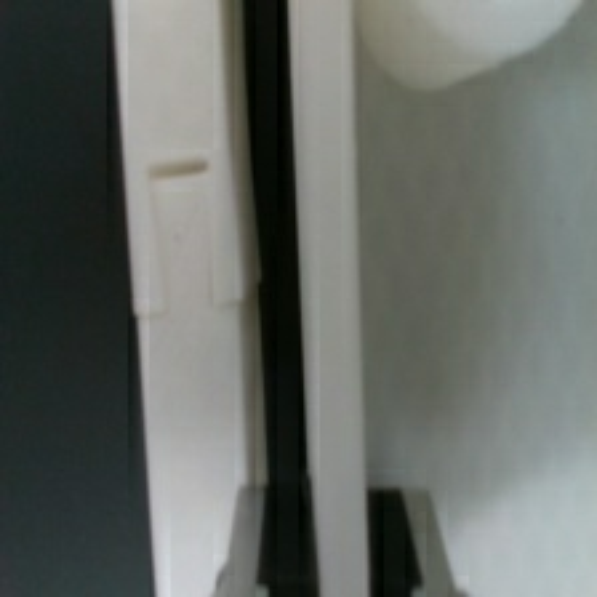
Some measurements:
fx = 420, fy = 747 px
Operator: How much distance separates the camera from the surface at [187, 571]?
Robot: roughly 8.6 cm
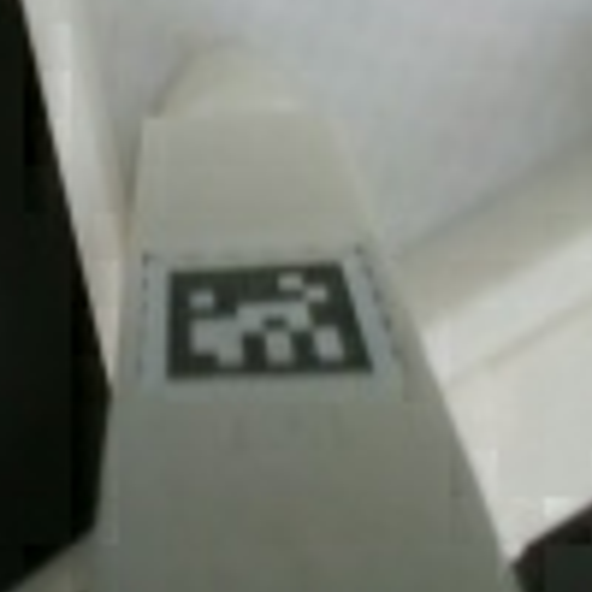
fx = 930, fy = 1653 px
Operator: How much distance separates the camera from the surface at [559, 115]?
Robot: roughly 19.2 cm
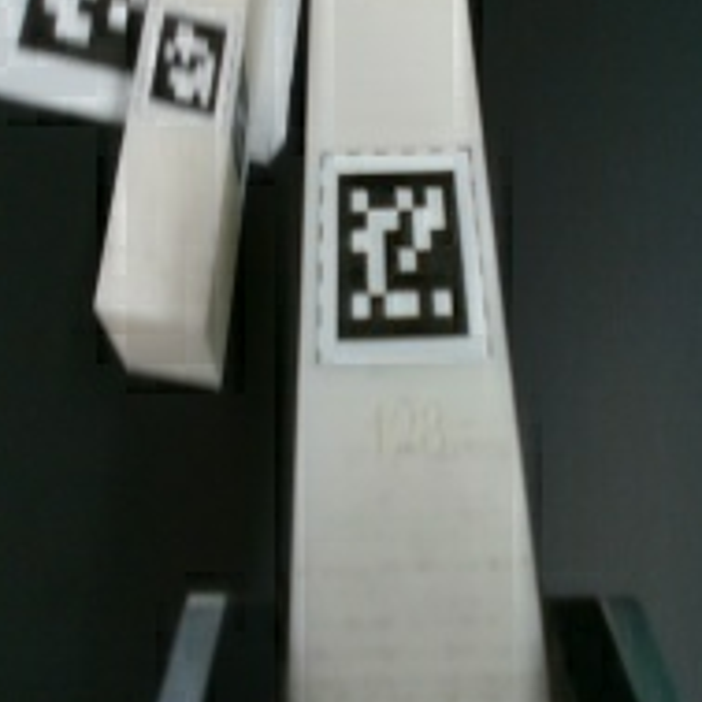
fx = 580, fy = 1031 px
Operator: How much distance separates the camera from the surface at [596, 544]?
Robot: roughly 18.9 cm
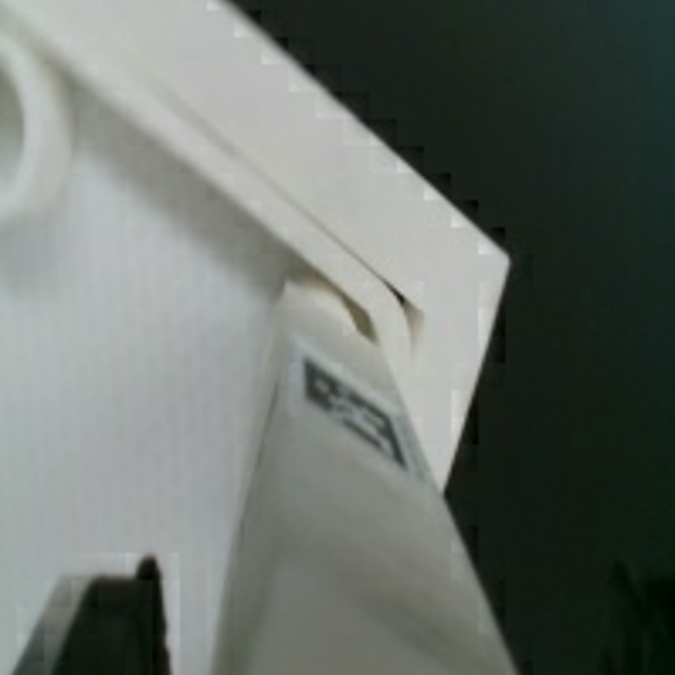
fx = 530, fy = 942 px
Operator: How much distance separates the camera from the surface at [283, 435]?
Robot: roughly 8.0 cm
